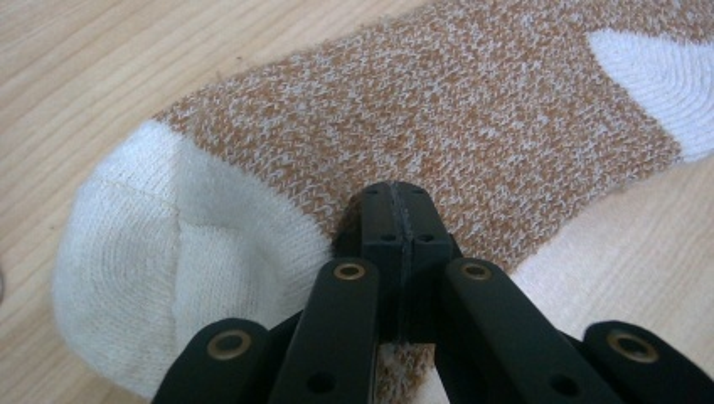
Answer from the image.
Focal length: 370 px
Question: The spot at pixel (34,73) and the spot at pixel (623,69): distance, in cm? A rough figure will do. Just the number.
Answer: 22

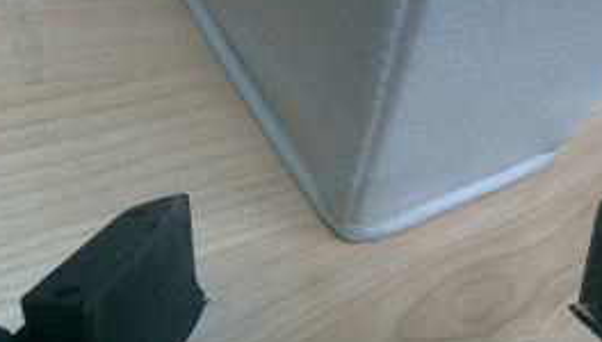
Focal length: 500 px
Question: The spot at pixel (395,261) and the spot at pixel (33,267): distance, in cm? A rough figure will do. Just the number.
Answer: 11

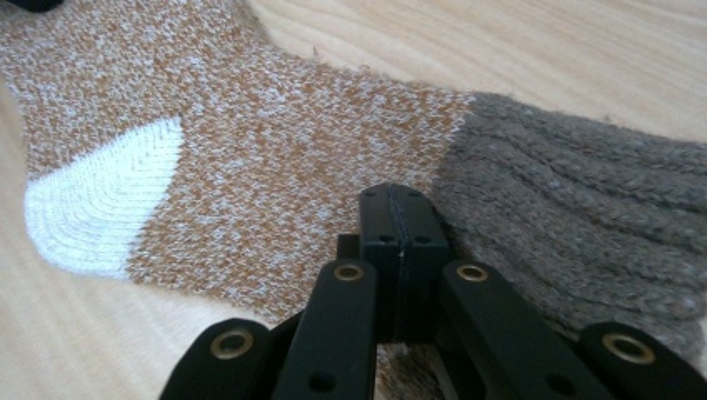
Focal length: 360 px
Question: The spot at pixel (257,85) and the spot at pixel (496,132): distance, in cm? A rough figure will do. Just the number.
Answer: 9

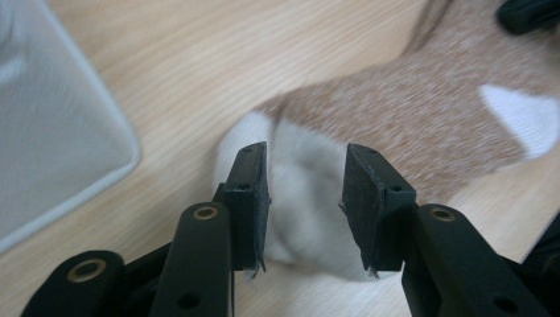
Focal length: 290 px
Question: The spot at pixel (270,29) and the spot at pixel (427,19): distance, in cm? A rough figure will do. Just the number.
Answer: 13

